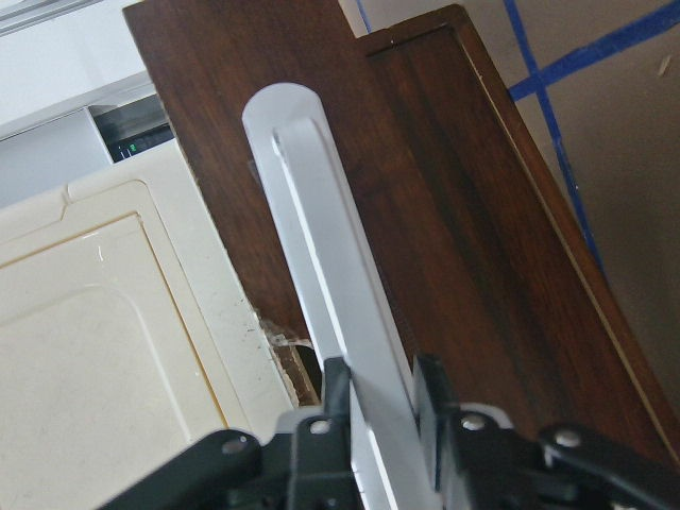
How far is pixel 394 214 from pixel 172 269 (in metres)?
0.15

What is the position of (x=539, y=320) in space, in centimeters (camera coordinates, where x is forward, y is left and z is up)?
(30.5, -11.7, -4.1)

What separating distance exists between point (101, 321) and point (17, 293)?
0.05 meters

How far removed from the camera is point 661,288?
272 mm

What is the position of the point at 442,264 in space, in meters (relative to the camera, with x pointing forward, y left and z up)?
(0.229, -0.043, -0.005)

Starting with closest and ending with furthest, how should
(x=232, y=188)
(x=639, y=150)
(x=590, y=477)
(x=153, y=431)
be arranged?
(x=590, y=477)
(x=232, y=188)
(x=639, y=150)
(x=153, y=431)

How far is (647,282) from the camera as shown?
0.916 feet

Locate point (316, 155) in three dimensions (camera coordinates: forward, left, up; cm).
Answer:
(14.8, 1.0, 2.9)

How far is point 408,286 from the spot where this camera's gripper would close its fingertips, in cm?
7.1

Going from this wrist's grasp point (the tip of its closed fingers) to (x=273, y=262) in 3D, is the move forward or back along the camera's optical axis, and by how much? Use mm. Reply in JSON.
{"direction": "forward", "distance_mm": 47}

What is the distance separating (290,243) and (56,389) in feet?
0.70

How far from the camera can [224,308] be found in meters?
0.30

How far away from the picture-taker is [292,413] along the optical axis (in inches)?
5.98

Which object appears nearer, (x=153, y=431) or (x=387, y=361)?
(x=387, y=361)

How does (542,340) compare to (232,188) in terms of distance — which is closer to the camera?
(232,188)

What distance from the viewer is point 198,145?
0.668 feet

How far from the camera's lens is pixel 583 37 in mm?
246

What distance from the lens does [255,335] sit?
0.973ft

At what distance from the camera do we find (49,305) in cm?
29.0

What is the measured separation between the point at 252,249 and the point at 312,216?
0.07 metres

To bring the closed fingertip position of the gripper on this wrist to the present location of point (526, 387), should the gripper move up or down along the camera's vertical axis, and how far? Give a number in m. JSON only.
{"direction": "down", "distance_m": 0.042}

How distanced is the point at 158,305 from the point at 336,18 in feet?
0.62

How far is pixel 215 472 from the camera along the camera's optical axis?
0.10 m

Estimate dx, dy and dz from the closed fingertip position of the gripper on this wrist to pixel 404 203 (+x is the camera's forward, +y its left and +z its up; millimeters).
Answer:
(57, -13, 60)

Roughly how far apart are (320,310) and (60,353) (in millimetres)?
210

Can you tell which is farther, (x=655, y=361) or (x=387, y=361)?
(x=655, y=361)

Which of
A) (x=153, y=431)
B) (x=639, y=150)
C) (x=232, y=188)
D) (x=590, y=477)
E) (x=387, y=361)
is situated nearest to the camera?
(x=590, y=477)
